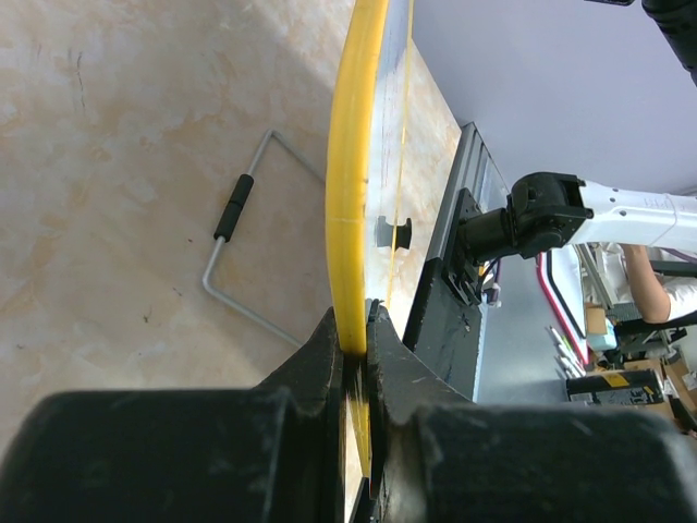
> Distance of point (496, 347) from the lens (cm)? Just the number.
58.4
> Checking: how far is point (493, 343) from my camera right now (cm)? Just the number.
58.1
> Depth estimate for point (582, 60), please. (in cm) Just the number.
66.8
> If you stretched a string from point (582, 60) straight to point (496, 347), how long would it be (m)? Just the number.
0.475
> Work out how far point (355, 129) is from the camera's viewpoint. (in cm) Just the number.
6.8
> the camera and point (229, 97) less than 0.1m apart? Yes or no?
no
